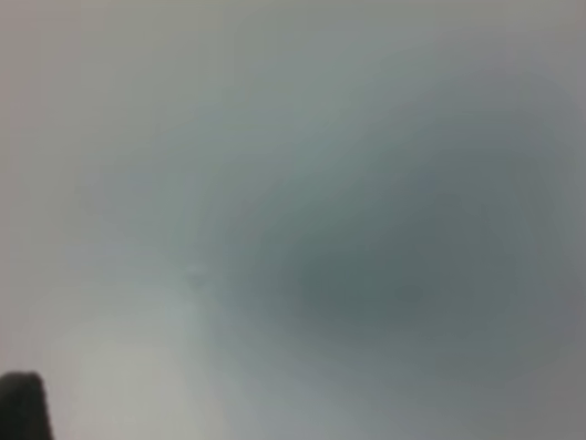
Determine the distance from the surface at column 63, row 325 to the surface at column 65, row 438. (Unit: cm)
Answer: The segment joining the surface at column 63, row 325 and the surface at column 65, row 438 has a length of 4.1 centimetres.
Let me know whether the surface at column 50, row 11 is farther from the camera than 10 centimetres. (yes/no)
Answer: yes
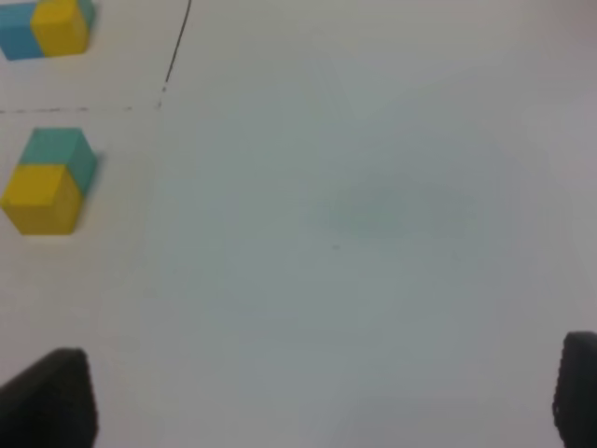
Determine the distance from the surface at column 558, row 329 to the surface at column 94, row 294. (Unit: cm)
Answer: The segment joining the surface at column 558, row 329 and the surface at column 94, row 294 has a length of 30.5 centimetres.
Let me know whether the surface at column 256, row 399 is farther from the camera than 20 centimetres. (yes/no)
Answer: yes
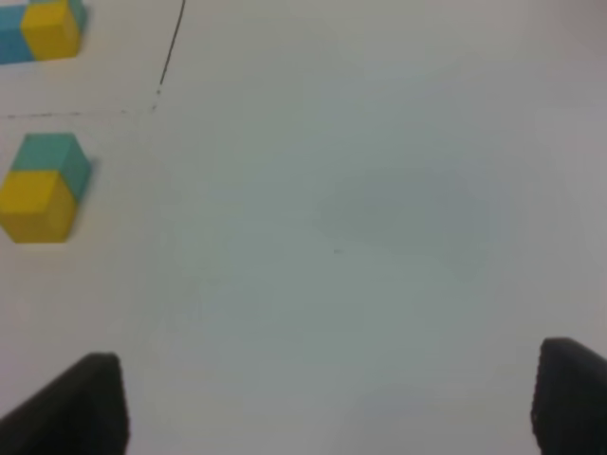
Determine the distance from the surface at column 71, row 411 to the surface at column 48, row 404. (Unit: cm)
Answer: The segment joining the surface at column 71, row 411 and the surface at column 48, row 404 has a length of 0.4 centimetres.
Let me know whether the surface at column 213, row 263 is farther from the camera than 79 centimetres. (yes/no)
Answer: no
